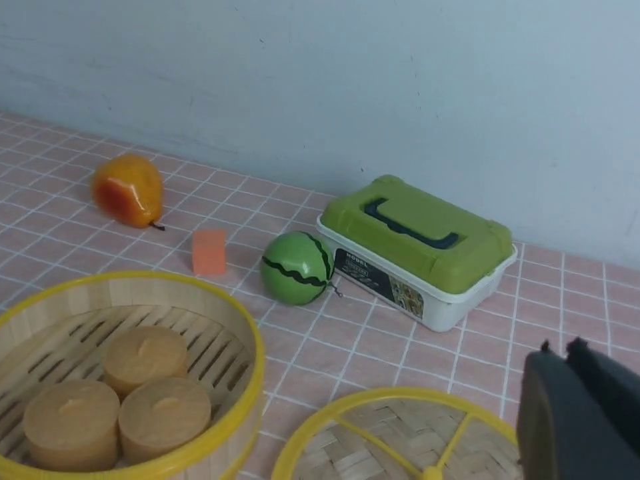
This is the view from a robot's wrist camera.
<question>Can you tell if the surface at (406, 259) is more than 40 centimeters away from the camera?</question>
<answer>Yes</answer>
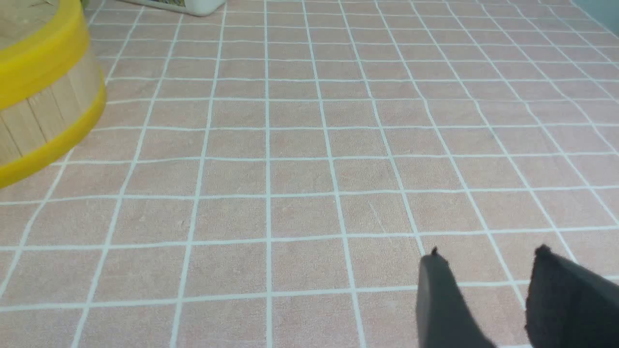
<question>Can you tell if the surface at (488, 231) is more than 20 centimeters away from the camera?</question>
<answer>Yes</answer>
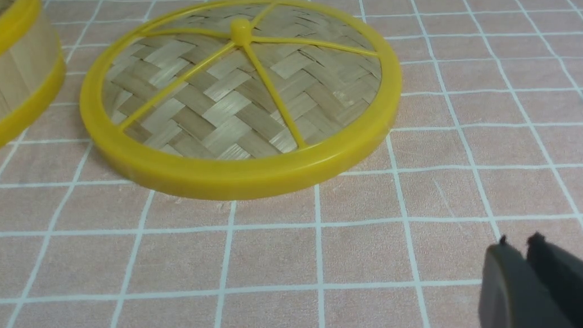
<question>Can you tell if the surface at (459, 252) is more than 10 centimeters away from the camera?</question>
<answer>Yes</answer>
